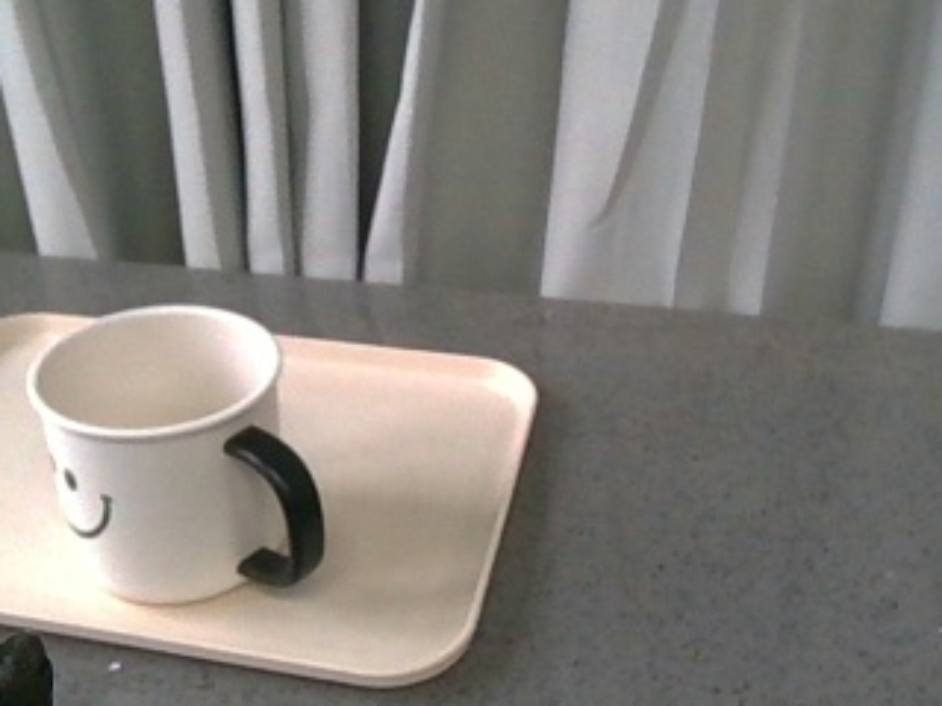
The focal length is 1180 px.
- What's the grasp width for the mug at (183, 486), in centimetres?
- That'd be about 8.4 cm.
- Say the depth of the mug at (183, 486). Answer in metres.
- The camera is 0.417 m from the mug at (183, 486).
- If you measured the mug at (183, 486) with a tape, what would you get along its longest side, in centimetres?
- Estimated 11.8 cm.
